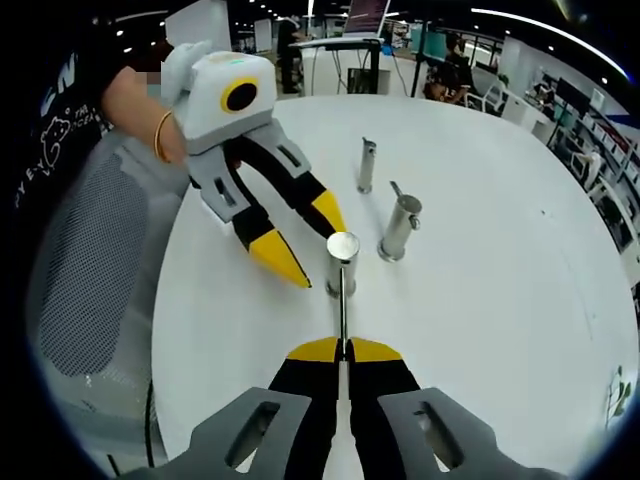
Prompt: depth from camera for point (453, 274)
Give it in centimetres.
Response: 18.2cm

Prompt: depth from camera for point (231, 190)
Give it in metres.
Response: 0.129m

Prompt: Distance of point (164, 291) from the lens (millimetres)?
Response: 168mm

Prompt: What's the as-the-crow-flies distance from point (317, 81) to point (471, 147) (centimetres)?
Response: 180.3cm

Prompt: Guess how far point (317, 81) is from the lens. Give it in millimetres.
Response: 1518mm

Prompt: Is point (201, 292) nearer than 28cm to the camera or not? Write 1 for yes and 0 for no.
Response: 1

